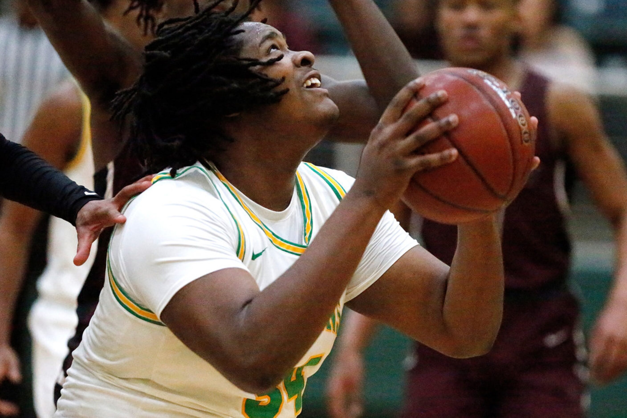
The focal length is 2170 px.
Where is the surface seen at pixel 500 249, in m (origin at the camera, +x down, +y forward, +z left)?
(0.10, 5.50, -0.47)

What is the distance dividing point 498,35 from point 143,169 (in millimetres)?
3126

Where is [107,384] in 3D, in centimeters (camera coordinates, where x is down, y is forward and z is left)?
(43, 527, 50)

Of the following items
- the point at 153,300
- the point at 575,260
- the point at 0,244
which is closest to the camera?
the point at 153,300

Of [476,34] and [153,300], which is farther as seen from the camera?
[476,34]

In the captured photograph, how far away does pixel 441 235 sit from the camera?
8703 millimetres

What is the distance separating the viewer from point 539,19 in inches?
479

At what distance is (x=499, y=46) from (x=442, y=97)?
4.39 m

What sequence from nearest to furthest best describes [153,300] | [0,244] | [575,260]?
1. [153,300]
2. [0,244]
3. [575,260]

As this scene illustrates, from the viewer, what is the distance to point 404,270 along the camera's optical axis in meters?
5.81

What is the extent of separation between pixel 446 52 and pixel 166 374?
4.27 metres

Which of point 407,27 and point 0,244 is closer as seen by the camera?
point 0,244

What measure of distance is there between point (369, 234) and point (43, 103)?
3298mm

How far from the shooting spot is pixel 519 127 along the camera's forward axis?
4.87 m

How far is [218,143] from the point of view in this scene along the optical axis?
17.8 ft

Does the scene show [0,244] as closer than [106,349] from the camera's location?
No

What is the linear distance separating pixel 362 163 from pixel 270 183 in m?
0.92

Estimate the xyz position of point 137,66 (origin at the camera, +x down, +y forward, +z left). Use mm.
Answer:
(-439, 6699, 544)

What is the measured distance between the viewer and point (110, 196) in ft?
21.5

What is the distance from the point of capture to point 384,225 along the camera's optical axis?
5.90 metres

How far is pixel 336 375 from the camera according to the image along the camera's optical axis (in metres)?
9.08

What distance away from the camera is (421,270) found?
5.79 m

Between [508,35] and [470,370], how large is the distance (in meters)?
1.48
